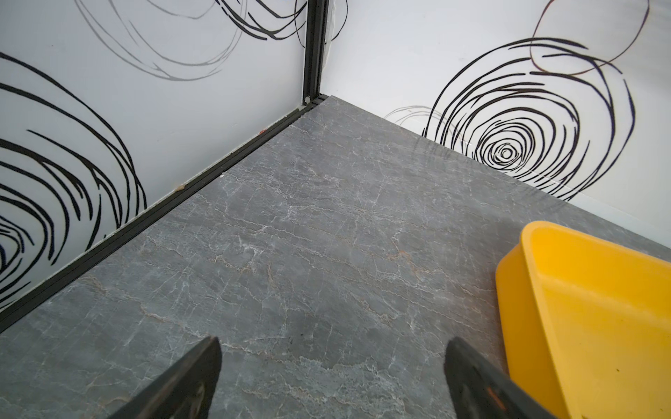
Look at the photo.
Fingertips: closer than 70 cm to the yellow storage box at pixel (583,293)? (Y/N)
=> Y
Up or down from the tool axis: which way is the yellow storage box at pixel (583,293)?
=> down
